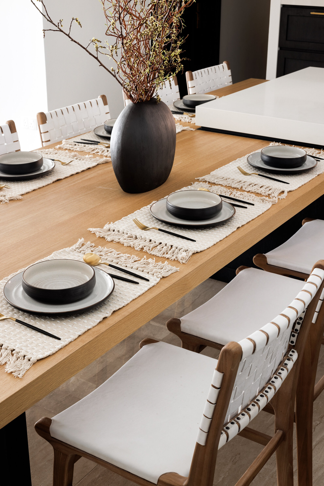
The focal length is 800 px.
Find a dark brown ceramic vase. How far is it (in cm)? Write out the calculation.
Location: (143, 146)
Endpoints: (134, 193), (150, 99)
Size in the image = sqrt((150 - 134)**2 + (193 - 99)**2) = 95 px
Actual size ~ 30.0 cm
Distance = focal length * actual size / size in the image = 800 * 30.0 / 95 = 252.6 cm
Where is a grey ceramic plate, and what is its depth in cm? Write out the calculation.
Location: (60, 308)
Endpoints: (6, 300), (111, 292)
Size in the image = sqrt((111 - 6)**2 + (300 - 292)**2) = 105 px
Actual size ~ 25.0 cm
Distance = focal length * actual size / size in the image = 800 * 25.0 / 105 = 190.5 cm
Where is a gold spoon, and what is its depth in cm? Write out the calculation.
Location: (98, 261)
Endpoints: (83, 255), (149, 280)
Size in the image = sqrt((149 - 83)**2 + (280 - 255)**2) = 71 px
Actual size ~ 18.2 cm
Distance = focal length * actual size / size in the image = 800 * 18.2 / 71 = 205.1 cm
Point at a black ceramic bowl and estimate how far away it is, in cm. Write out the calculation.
Location: (59, 280)
Endpoints: (22, 282), (94, 279)
Size in the image = sqrt((94 - 22)**2 + (282 - 279)**2) = 72 px
Actual size ~ 17.8 cm
Distance = focal length * actual size / size in the image = 800 * 17.8 / 72 = 197.8 cm
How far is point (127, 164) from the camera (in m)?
2.520
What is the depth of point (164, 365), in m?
2.146
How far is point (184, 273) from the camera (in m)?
2.059
